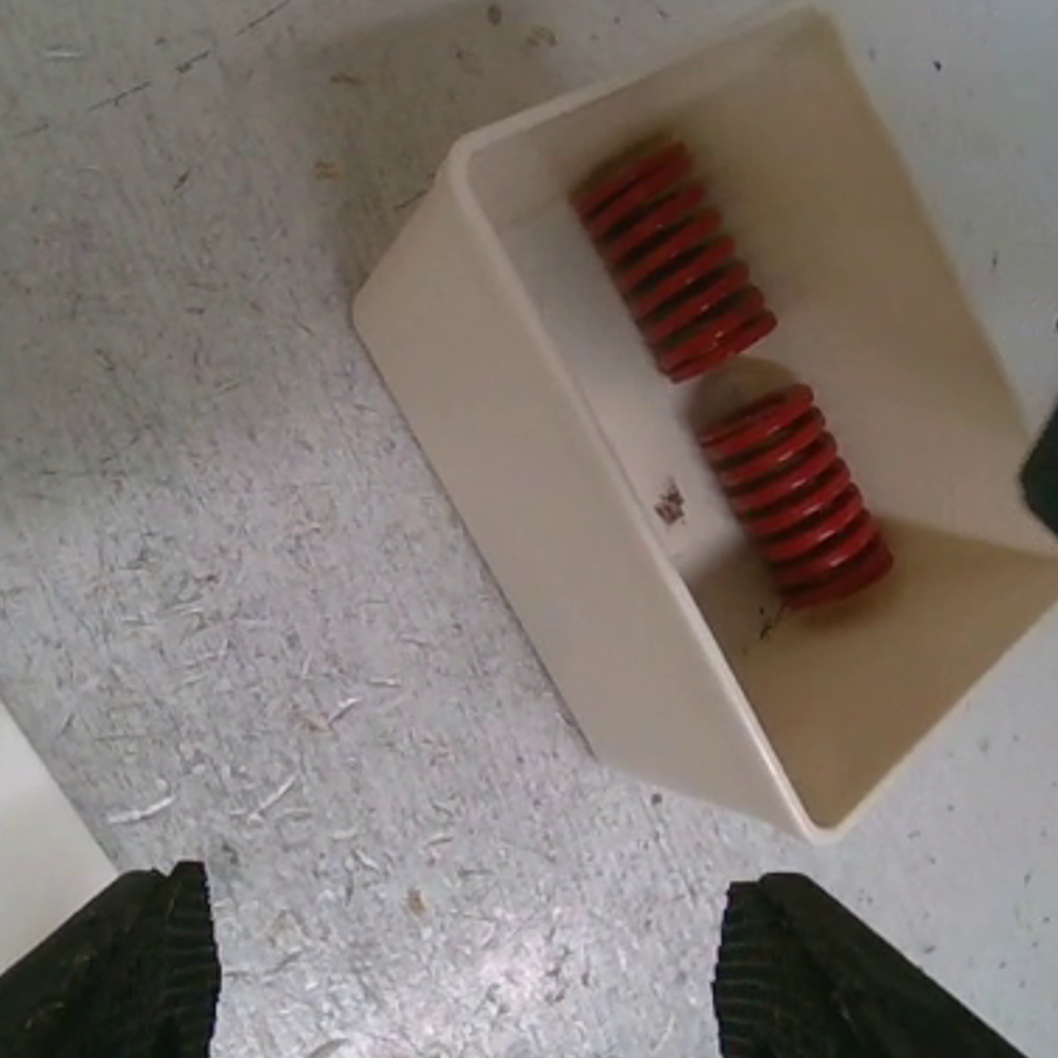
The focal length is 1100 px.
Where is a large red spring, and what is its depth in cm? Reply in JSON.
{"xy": [652, 223], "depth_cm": 26.1}
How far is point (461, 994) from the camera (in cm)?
24.5
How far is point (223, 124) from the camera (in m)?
0.24
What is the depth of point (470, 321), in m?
0.20
